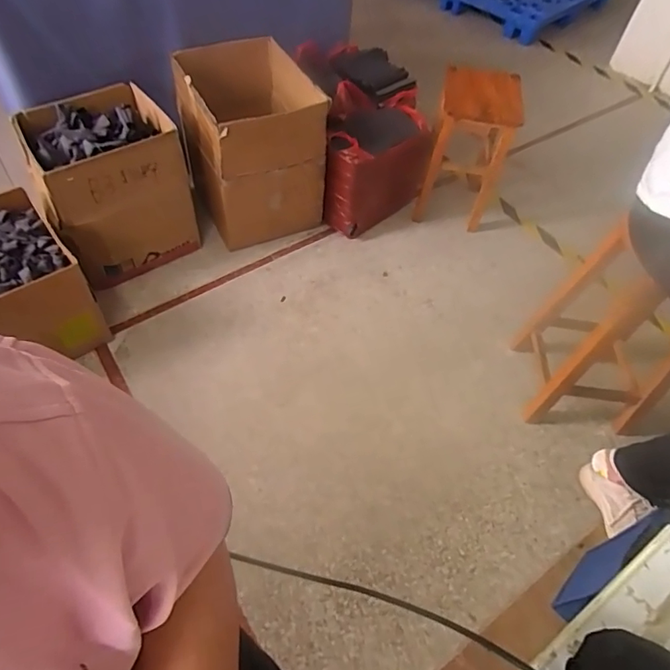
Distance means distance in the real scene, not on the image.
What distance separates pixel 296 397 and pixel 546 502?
2.337 feet

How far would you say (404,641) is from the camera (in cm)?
106.3

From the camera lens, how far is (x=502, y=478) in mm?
1310

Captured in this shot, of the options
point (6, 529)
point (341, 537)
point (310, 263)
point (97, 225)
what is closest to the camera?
point (6, 529)

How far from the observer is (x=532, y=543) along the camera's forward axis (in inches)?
47.34

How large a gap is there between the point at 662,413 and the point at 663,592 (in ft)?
3.57

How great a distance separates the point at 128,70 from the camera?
1.55 meters

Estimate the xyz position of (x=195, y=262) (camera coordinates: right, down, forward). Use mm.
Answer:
(-489, -254, 1712)

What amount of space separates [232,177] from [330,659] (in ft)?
4.35

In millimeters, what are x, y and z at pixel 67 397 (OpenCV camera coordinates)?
(-100, 23, 181)

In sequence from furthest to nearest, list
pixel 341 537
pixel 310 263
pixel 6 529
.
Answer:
pixel 310 263, pixel 341 537, pixel 6 529

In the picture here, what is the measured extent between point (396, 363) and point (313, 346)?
26.6cm

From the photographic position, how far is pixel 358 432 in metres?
1.41

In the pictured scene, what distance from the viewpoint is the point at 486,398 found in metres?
1.50

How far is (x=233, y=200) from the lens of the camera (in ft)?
5.39

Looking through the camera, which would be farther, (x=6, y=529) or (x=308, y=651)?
(x=308, y=651)

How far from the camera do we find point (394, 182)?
1777mm

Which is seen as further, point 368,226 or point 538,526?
point 368,226

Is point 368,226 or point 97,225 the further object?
point 368,226

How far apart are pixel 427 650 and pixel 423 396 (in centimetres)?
65.8

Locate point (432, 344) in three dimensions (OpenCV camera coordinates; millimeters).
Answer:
(313, 30, 1607)

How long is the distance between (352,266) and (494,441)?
74.4cm

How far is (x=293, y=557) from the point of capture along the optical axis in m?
1.15
